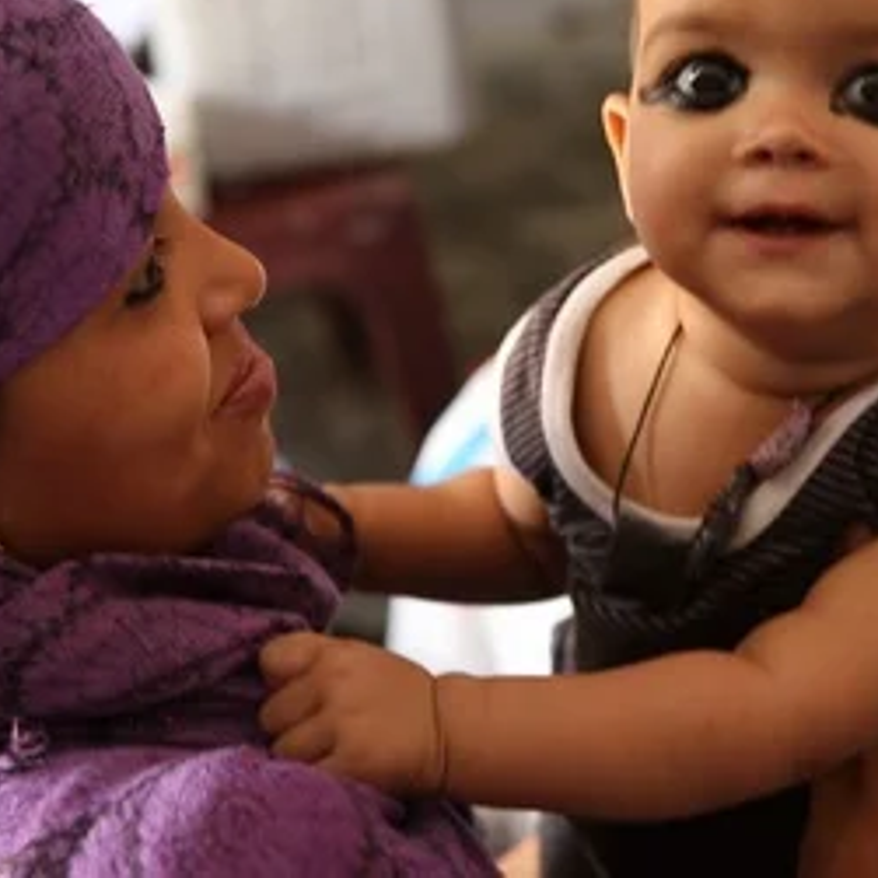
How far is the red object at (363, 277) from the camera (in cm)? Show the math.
Opposite edges: (213, 184), (439, 412)
Real size ~ 33.2 cm
Size in pixels = sqrt((439 - 213)**2 + (412 - 184)**2) = 321 px
Focal length ~ 1960 px
Distance from the camera = focal length * real size / size in pixels = 1960 * 33.2 / 321 = 202.7 cm
